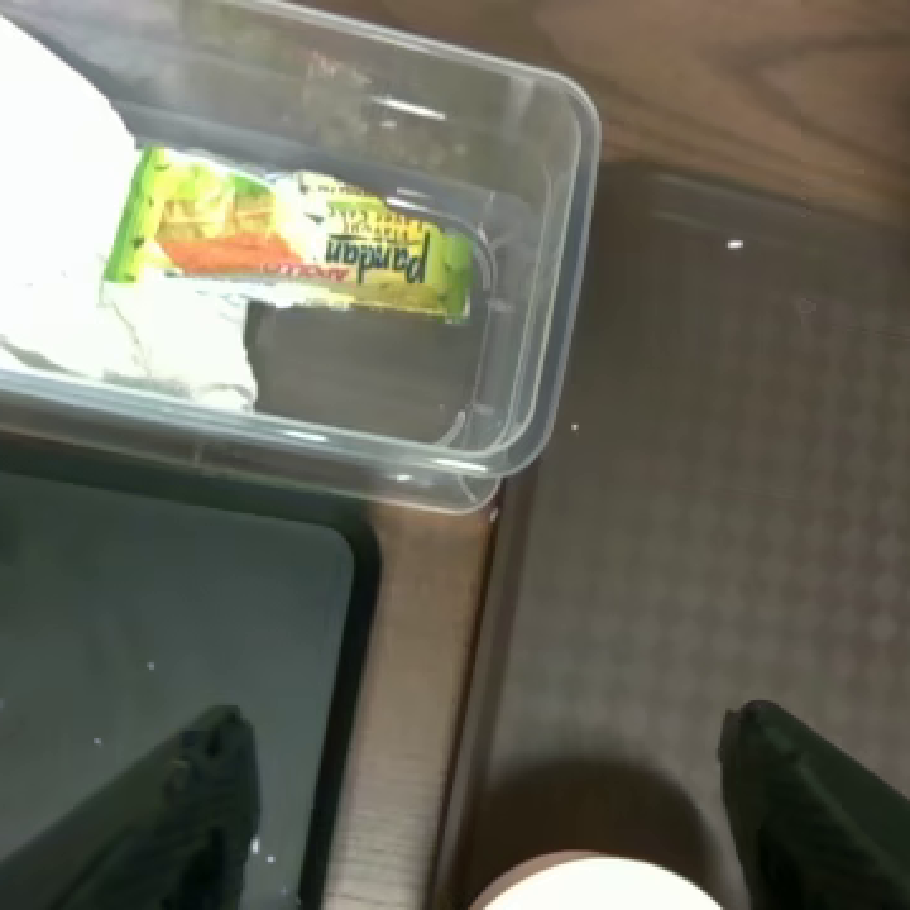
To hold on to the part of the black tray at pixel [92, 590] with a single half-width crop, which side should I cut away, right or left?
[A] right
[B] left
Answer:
[A] right
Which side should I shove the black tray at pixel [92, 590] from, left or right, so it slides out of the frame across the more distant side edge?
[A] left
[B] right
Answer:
[A] left
